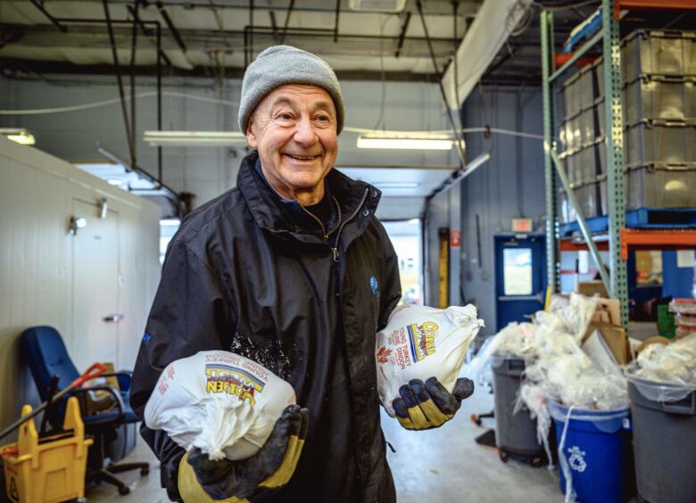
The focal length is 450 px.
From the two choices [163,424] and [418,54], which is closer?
[163,424]

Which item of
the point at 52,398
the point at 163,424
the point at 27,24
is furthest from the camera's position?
the point at 27,24

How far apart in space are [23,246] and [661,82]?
4608 mm

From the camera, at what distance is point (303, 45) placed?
7.02 meters

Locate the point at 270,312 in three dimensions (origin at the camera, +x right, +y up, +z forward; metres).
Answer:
(-0.17, -0.14, 1.02)

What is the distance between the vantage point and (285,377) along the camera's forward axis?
41.7 inches

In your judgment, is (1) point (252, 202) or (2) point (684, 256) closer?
(1) point (252, 202)

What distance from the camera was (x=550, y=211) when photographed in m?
4.33

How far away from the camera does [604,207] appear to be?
11.2ft

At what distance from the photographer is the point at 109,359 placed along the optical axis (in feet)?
15.6

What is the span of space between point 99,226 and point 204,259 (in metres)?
4.10

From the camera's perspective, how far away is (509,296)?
29.7 ft

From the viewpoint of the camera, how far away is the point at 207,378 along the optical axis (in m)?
0.87

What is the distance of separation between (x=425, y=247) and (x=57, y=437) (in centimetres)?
775

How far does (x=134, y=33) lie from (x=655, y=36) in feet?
15.8

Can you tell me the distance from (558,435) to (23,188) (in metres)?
4.00

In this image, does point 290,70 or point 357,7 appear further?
point 357,7

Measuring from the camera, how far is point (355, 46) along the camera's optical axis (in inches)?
272

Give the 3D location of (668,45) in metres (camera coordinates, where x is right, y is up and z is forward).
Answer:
(2.18, 1.40, 3.06)

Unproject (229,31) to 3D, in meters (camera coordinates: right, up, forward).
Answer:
(-1.86, 3.45, 7.09)

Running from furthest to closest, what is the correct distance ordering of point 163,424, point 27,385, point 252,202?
point 27,385 → point 252,202 → point 163,424

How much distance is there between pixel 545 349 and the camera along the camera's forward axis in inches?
124

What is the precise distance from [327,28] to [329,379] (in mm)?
7303
